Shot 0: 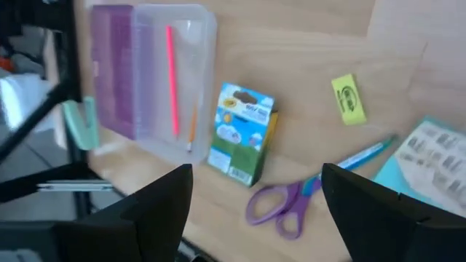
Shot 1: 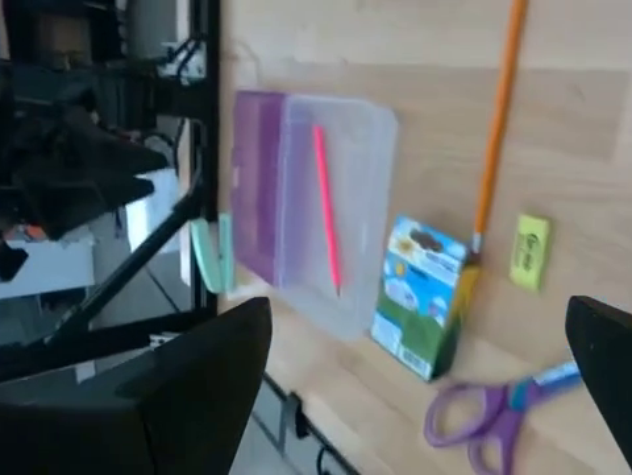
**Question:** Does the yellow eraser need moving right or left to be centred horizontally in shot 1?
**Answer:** Left

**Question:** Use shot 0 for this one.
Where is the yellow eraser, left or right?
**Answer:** Right

